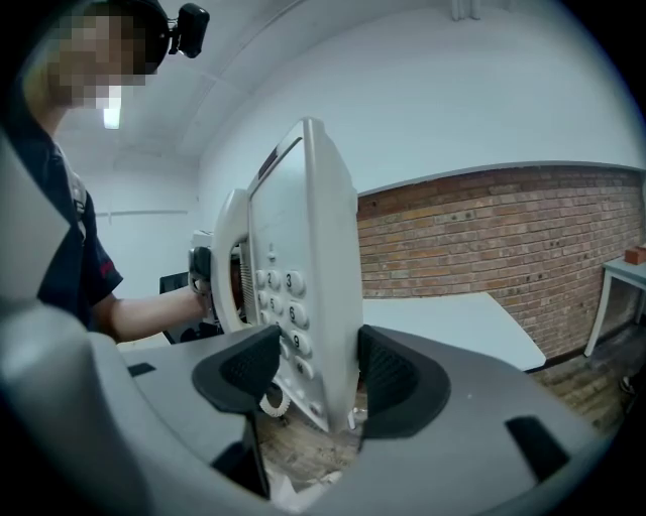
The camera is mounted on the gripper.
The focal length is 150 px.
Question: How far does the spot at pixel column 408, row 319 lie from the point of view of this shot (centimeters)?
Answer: Roughly 66.9 cm.

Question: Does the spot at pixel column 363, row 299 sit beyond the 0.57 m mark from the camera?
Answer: Yep.

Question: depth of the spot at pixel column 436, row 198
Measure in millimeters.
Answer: Roughly 721 mm.

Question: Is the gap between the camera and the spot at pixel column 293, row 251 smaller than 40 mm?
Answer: Nope.

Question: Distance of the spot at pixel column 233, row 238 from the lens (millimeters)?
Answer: Roughly 149 mm.

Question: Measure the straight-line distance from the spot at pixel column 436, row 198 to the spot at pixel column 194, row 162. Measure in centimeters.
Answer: Roughly 352.3 cm.

